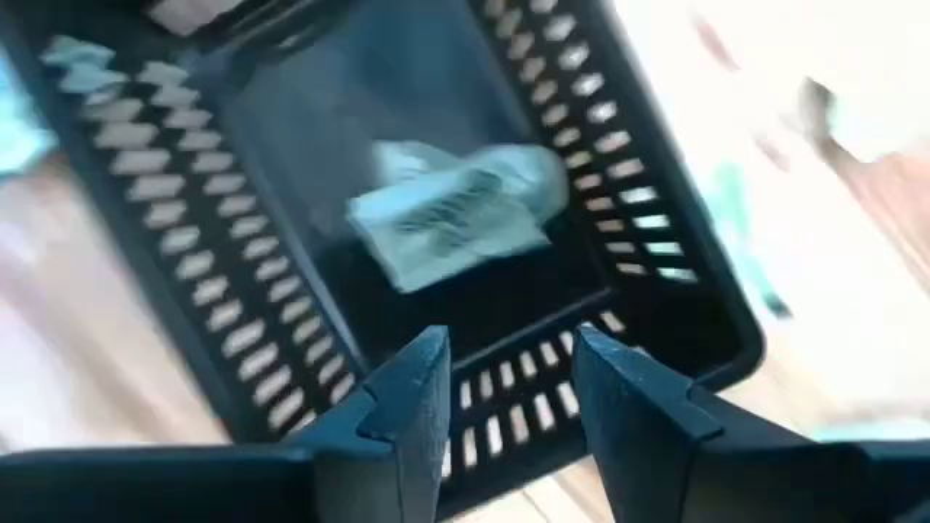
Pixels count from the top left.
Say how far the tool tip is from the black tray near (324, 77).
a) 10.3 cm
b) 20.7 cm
a)

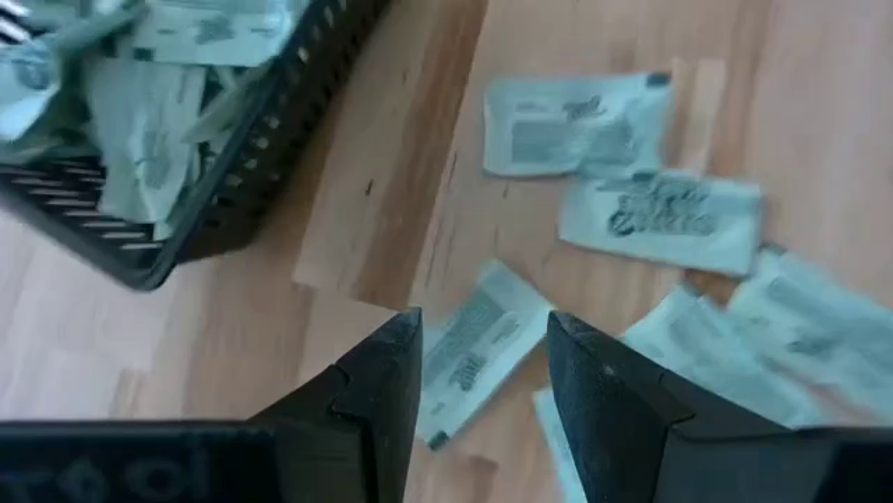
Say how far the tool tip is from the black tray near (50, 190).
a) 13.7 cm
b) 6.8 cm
a)

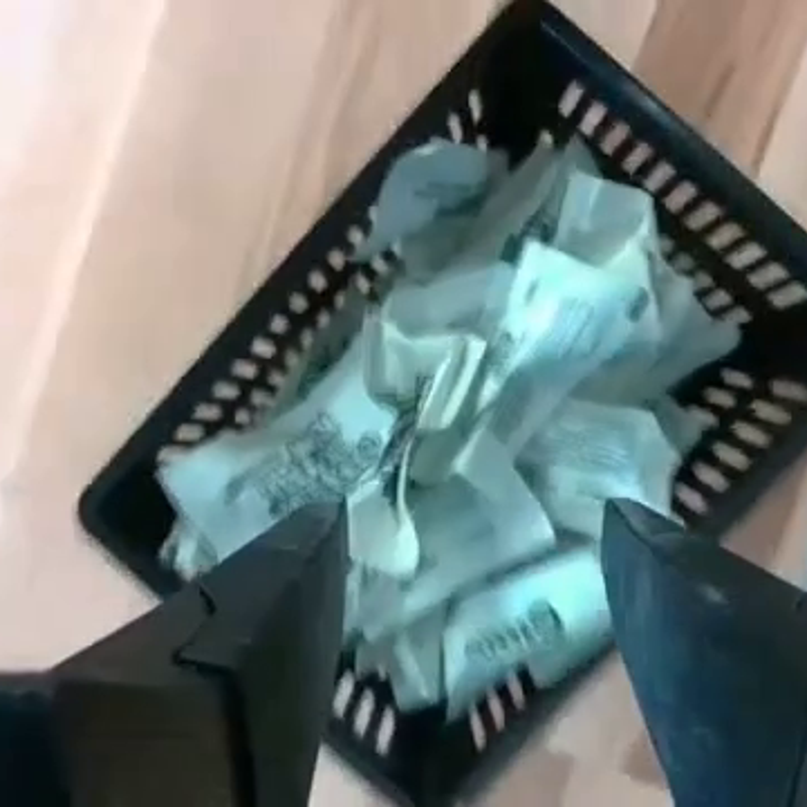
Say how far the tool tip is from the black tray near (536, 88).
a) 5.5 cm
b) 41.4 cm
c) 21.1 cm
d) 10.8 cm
d)

